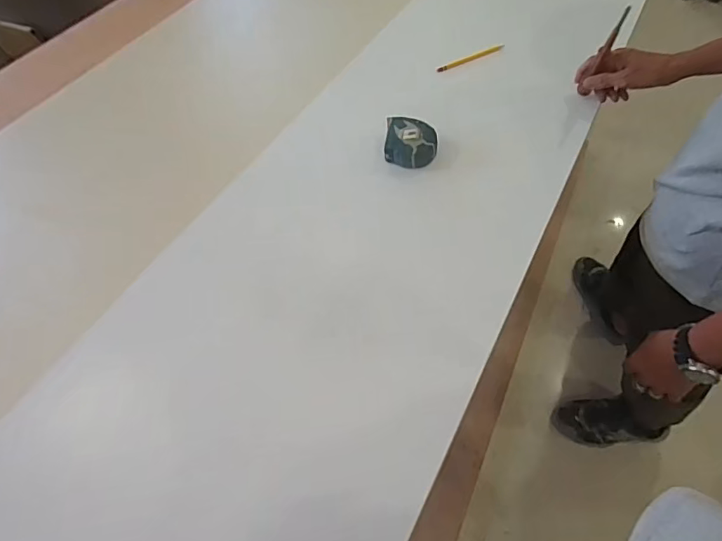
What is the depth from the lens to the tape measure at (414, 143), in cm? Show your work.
Edge pixels: (384, 143), (438, 143)
True size across the line of sight ≈ 9.0 cm
Apparent size = 438 − 384 = 54 px
Focal length ≈ 500 px
Depth = focal length × true size / apparent size = 500 × 9.0 / 54 = 83.3 cm
